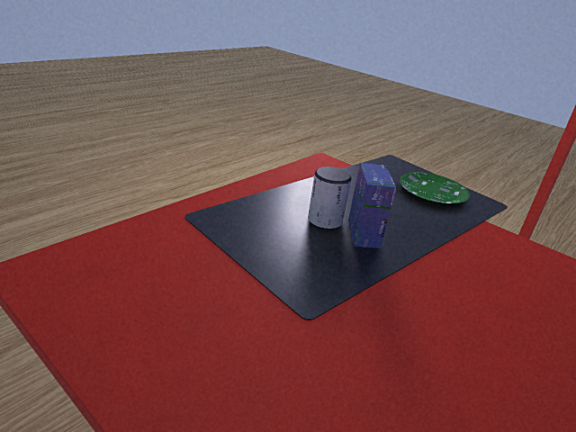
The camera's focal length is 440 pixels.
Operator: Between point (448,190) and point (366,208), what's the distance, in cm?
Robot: 41.4
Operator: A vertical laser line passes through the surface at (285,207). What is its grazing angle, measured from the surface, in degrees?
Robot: 90
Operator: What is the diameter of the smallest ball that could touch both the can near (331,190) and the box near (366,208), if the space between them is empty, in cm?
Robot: 1.4
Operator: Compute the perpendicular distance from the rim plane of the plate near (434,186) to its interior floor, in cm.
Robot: 0.9
